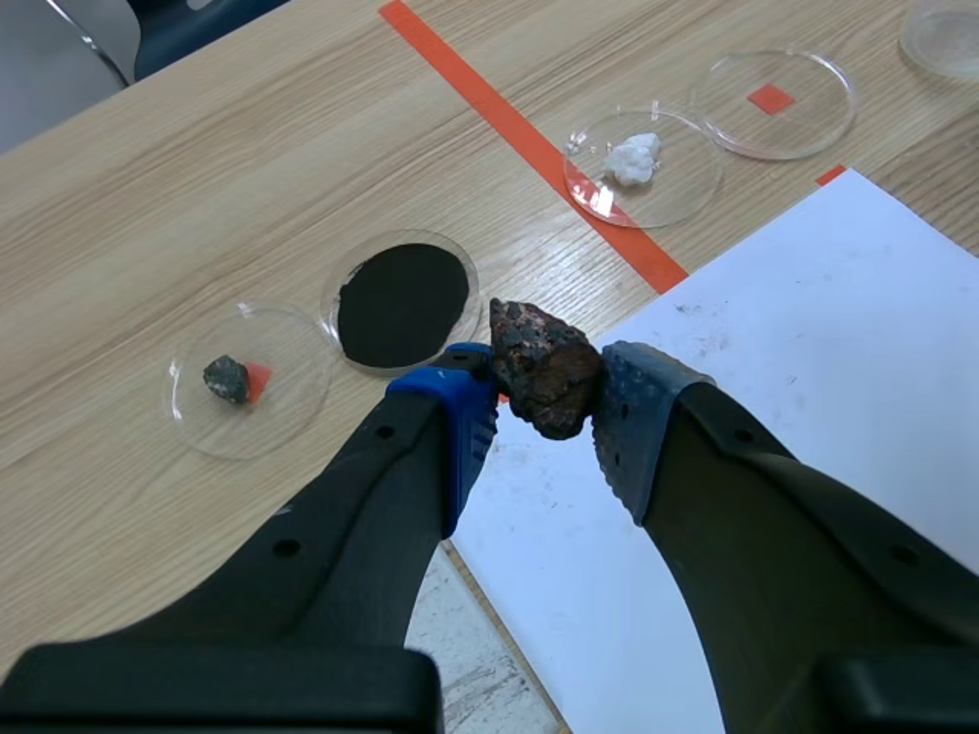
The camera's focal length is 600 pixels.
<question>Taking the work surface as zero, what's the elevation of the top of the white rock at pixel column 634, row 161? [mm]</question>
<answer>16 mm</answer>
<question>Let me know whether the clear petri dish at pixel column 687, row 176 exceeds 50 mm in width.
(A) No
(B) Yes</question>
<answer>(B) Yes</answer>
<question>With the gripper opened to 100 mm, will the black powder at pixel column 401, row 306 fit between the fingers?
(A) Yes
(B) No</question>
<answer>(A) Yes</answer>
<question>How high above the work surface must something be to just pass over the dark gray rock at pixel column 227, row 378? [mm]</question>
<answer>19 mm</answer>
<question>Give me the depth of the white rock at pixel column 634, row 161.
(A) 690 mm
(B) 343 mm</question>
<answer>(B) 343 mm</answer>
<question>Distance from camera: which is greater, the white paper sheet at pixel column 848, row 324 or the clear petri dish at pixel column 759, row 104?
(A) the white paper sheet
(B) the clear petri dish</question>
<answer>(B) the clear petri dish</answer>
